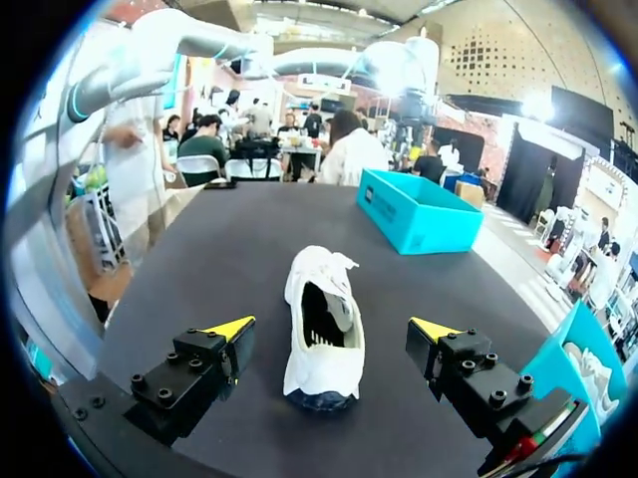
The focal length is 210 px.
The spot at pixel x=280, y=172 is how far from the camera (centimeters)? 139.2 centimeters
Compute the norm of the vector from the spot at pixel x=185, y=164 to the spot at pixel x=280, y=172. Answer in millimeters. 896 millimeters
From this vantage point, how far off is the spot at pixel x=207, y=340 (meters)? 0.071 meters
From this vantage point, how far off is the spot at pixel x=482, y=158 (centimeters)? 446.6 centimeters
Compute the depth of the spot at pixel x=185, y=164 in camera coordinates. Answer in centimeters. 136.8 centimeters
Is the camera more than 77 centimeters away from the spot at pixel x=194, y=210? no
